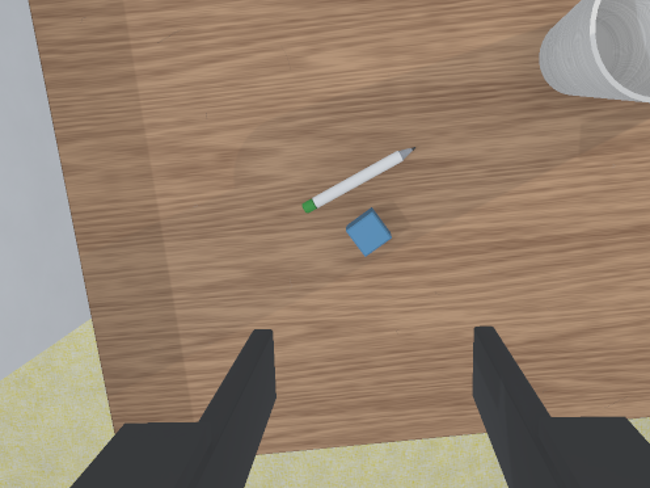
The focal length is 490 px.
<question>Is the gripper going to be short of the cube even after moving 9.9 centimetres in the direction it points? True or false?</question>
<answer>true</answer>
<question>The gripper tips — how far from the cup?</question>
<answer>31.5 centimetres</answer>
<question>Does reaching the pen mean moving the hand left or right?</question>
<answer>left</answer>
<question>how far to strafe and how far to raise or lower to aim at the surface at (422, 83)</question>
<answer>3.9 centimetres right, then 10.8 centimetres up</answer>
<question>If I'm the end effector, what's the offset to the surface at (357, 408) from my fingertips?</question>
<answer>1.3 centimetres left, then 16.5 centimetres down, then 25.2 centimetres forward</answer>
